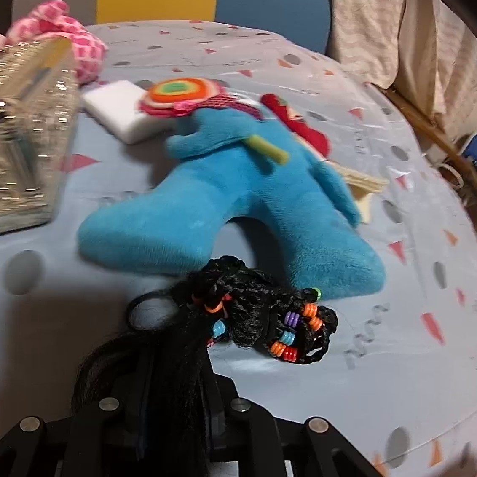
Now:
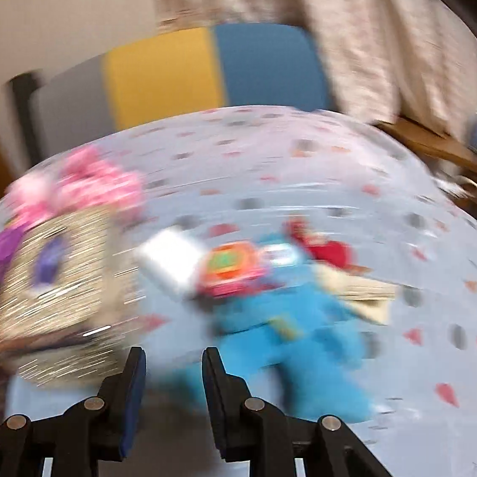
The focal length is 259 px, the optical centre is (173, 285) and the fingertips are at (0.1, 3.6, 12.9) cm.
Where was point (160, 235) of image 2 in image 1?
[114, 84]
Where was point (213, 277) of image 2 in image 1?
[166, 99]
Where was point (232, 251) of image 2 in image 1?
[191, 82]
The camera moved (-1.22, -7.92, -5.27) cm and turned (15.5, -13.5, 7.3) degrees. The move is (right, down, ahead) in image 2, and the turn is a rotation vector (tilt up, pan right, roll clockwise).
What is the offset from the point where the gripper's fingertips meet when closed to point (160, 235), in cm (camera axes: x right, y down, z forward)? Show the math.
Match in image 1: (114, 84)
Lens distortion: too large to triangulate
Estimated depth ≈ 32.4 cm
Right of the camera = (x - centre x) * depth / focal length = (160 - 173) * 32.4 / 259 = -1.6 cm
Down from the camera = (y - centre y) * depth / focal length = (235 - 285) * 32.4 / 259 = -6.3 cm
From the fingertips = (right, down, depth) - fingertips = (-1.6, -6.3, 32.4) - (0.1, 3.6, 12.9) = (-1.7, -9.9, 19.5) cm
If I closed now, would that point be between the fingertips? no
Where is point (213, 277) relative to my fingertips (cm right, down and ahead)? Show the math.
Match in image 1: (166, 99)
Lens distortion: too large to triangulate
Estimated depth ≈ 21.6 cm
Right of the camera = (x - centre x) * depth / focal length = (213 - 173) * 21.6 / 259 = 3.3 cm
Down from the camera = (y - centre y) * depth / focal length = (277 - 285) * 21.6 / 259 = -0.7 cm
From the fingertips = (right, down, depth) - fingertips = (3.3, -0.7, 21.6) - (0.1, 3.6, 12.9) = (3.2, -4.3, 8.7) cm
If I closed now, would that point be between the fingertips? no
